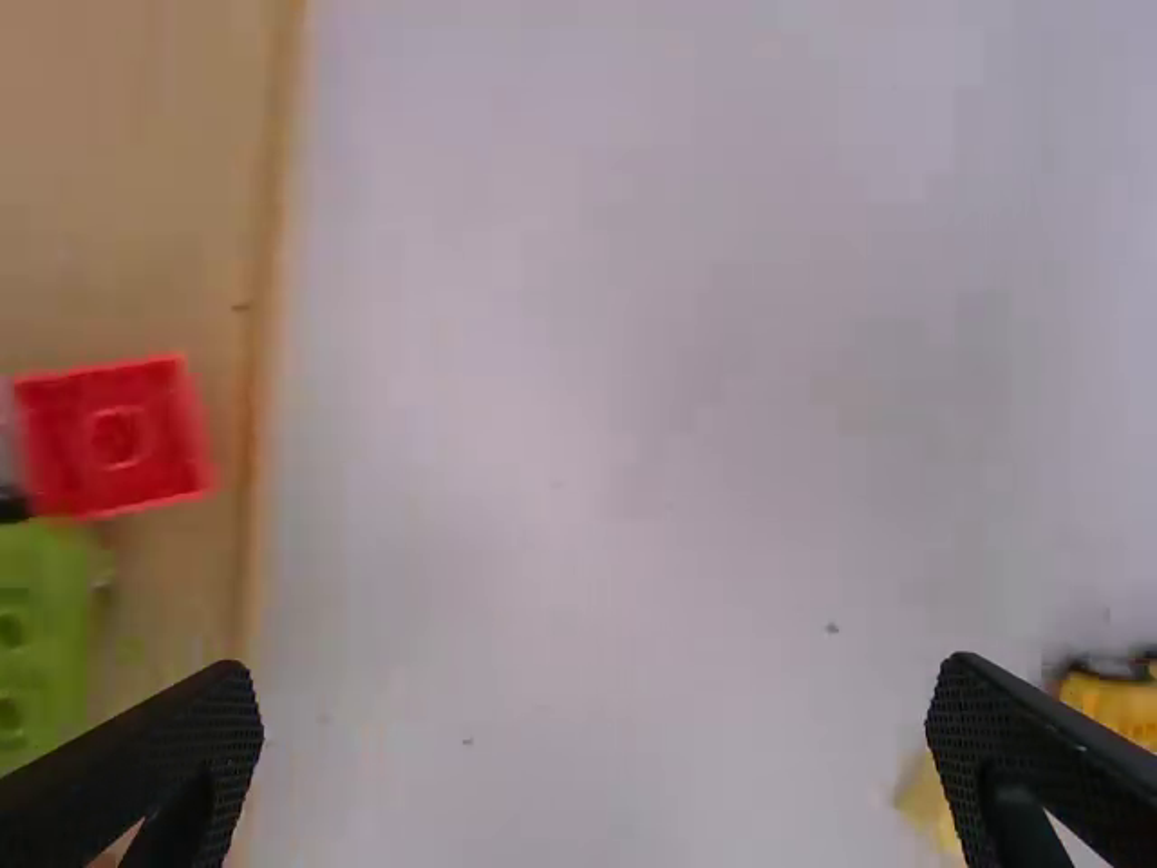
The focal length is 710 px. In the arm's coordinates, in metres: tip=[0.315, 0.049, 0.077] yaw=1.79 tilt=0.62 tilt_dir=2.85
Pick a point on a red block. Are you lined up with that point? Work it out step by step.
Red block: pixel (114, 438)
Going straight down, the gripper lands at: (467, 591)
Gap right in the picture ≈ -0.080 m
Gap up in the picture ≈ 0.040 m
Picture right, in the arm's axes = (cos(yaw), sin(yaw)) = (cos(1.79), sin(1.79)) = (-0.217, 0.976)
Picture up, in the arm's axes = (-sin(yaw), cos(yaw)) = (-0.976, -0.217)
Move = gap right × picture right + gap up × picture up = -0.080 × (-0.217, 0.976) + 0.040 × (-0.976, -0.217) = (-0.022, -0.087) m
Goal = tip + move = (0.315, 0.049) + (-0.022, -0.087) = (0.293, -0.038) m
Length of the move = √((-0.022)² + (-0.087)²) = 0.090 m
Lined up (within 0.02 m)? 0.090 ≥ 0.02, so no
